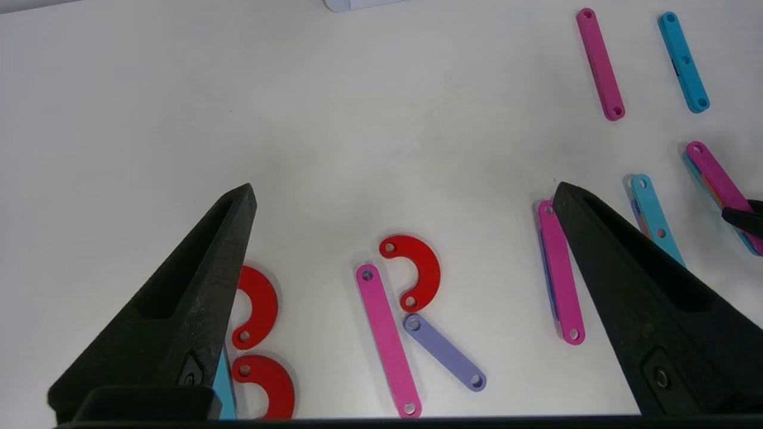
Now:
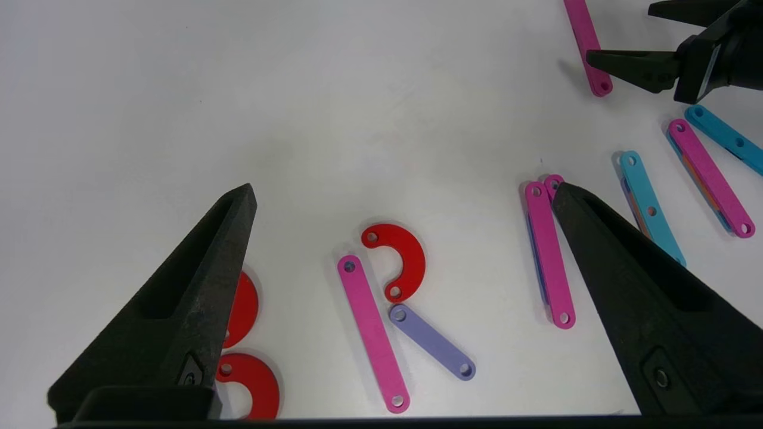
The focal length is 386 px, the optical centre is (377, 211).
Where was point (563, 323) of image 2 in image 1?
[572, 339]
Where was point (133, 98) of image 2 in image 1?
[168, 107]
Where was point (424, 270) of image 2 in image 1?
[439, 282]
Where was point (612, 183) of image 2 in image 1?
[623, 204]
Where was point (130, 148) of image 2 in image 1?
[163, 154]
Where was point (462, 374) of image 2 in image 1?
[473, 385]
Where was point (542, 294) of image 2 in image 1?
[553, 310]
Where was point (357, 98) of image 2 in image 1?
[379, 114]
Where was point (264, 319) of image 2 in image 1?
[283, 323]
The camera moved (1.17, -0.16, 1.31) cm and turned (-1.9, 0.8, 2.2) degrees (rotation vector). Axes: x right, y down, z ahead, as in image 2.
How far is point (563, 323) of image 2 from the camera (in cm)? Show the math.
Match in image 1: (572, 339)
Lens distortion: small
Without the rotation = (572, 339) rotated by (1.9, -0.8, -2.2) degrees = (568, 317)
Parallax in y = 317 - 323 = -6 px, too small to triangulate
Estimated depth ~ 32.8 cm
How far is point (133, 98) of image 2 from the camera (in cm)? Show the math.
Match in image 1: (168, 107)
Lens distortion: small
Without the rotation = (168, 107) rotated by (1.9, -0.8, -2.2) degrees = (155, 101)
Parallax in x = 155 - 133 = 22 px
Pixels from centre = 155 - 377 = -222 px
Depth = (focal length * move right - pixels from centre * move ahead) / parallax = (386 * 1.17 - (-222) * 1.31) / 22 = (451.62 - (-290.82)) / 22 = 742.44 / 22 = 33.7 cm
